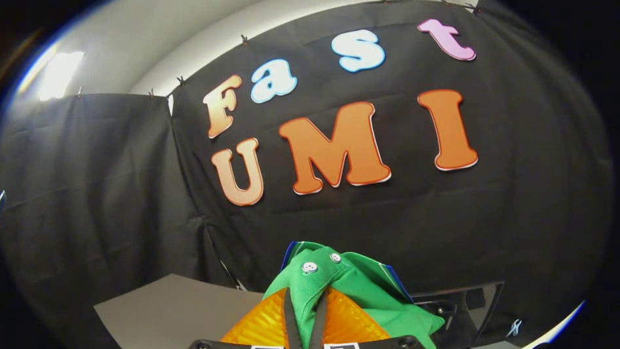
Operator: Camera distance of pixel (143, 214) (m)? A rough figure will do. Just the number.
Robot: 0.85
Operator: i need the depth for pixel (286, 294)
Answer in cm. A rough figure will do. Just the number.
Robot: 11
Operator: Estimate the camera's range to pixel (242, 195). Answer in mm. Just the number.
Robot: 1011
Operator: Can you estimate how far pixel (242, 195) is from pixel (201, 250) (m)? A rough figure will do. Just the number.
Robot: 0.48
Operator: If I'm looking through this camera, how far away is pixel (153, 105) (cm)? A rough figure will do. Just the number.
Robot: 111
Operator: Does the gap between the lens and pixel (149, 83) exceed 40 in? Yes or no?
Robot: Yes.
